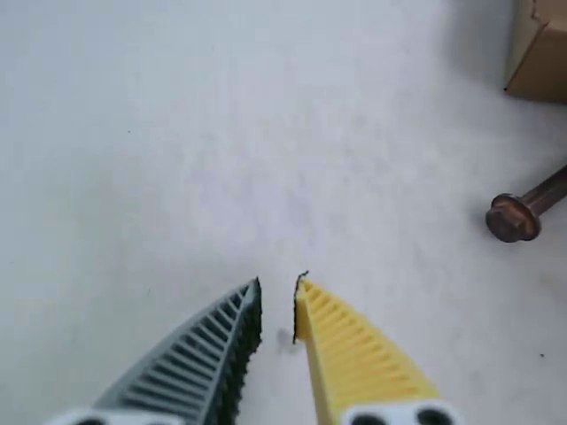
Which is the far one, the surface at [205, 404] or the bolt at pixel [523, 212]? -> The bolt at pixel [523, 212] is farther.
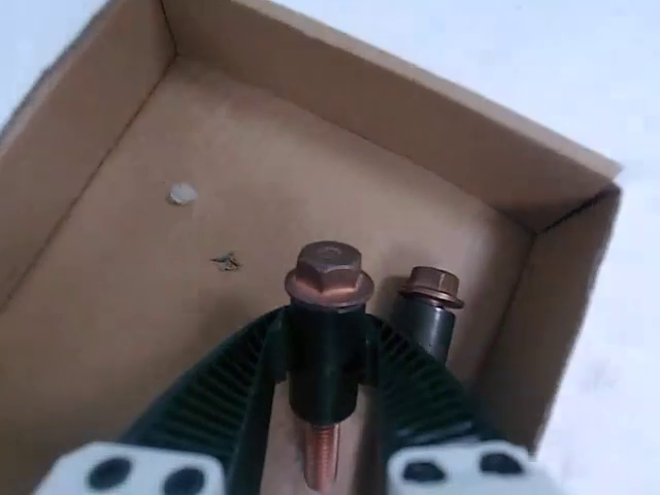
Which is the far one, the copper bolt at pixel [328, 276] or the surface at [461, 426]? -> The copper bolt at pixel [328, 276] is farther.
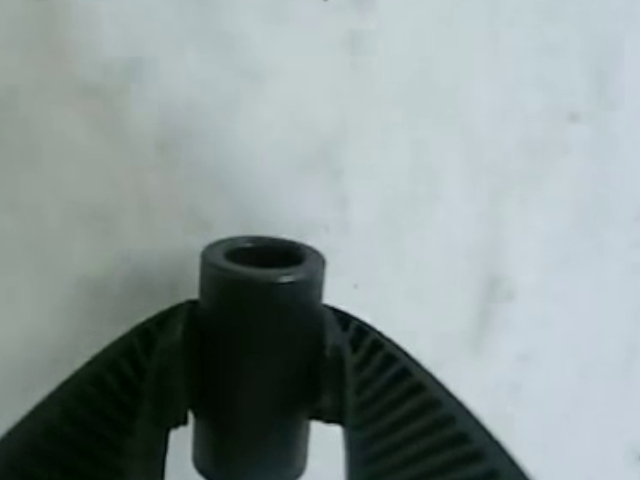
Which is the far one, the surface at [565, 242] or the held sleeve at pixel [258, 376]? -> The surface at [565, 242] is farther.
